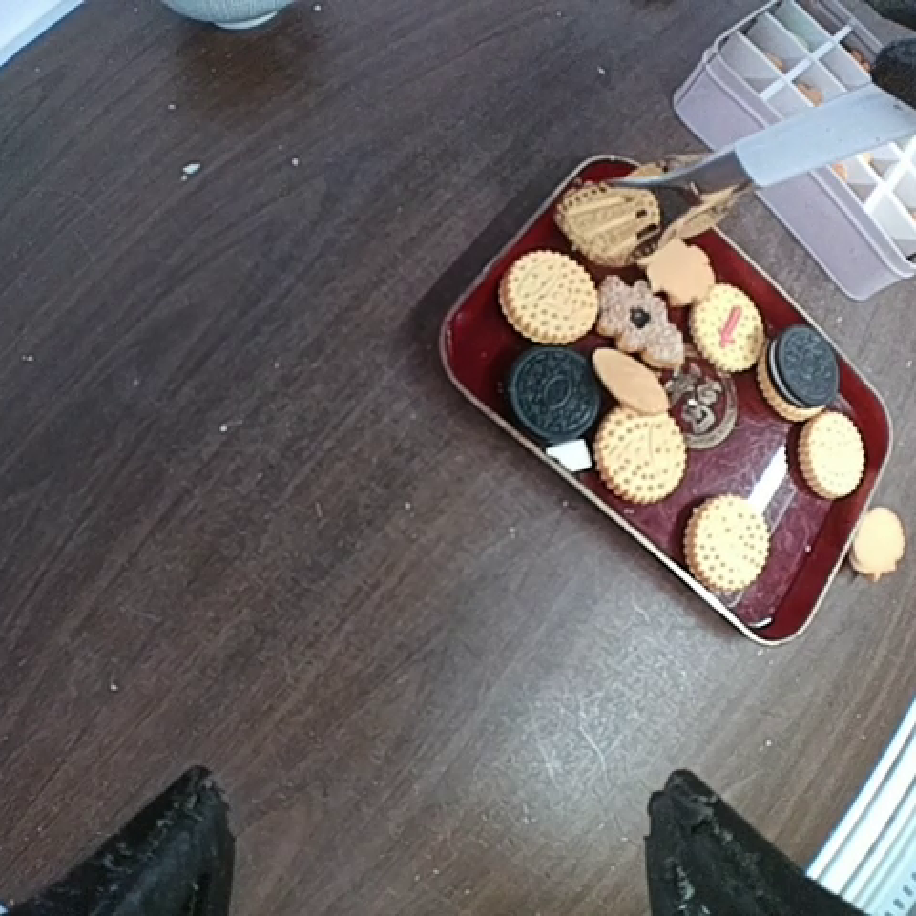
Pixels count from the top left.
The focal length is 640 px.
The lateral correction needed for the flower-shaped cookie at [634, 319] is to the right.
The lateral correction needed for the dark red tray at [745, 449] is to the right.
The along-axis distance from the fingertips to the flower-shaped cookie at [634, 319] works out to 24.7 cm.
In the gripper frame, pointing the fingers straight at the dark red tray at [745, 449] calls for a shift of 16.3 cm right and 2.9 cm down.
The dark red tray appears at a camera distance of 31.3 cm.
